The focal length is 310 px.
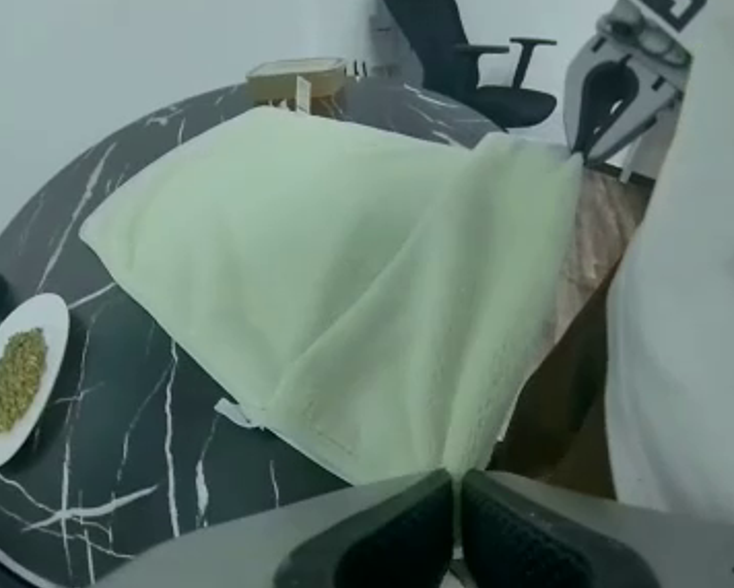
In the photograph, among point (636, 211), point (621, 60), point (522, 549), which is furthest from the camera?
point (636, 211)

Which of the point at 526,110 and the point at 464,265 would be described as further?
the point at 526,110

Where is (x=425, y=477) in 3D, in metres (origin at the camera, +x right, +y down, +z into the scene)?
(0.017, 0.061, 0.092)

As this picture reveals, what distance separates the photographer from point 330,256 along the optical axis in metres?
0.222

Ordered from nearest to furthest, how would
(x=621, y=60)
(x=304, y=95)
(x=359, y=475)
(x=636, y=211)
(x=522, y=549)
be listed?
(x=522, y=549) → (x=359, y=475) → (x=621, y=60) → (x=304, y=95) → (x=636, y=211)

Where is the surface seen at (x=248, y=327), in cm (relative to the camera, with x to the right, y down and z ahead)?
(-7.6, 2.0, 20.0)

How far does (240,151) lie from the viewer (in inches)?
14.24

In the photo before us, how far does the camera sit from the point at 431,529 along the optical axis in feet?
0.267

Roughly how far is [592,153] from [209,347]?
1.101 feet

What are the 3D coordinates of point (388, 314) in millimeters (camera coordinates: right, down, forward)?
(11, 11, 169)

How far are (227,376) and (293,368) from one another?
0.050 metres

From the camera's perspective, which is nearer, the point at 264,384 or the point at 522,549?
the point at 522,549

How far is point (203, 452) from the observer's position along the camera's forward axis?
160 millimetres

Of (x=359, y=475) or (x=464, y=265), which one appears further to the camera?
(x=464, y=265)

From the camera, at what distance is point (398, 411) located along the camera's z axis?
14.2 cm

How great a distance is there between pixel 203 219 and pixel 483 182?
0.246 meters

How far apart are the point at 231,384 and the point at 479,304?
0.153 m

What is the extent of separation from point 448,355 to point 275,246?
159mm

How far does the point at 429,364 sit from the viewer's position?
14.7 centimetres

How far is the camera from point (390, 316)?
0.168 m

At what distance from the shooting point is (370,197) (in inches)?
10.41

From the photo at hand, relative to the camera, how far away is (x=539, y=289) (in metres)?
0.158

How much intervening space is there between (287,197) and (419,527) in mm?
276
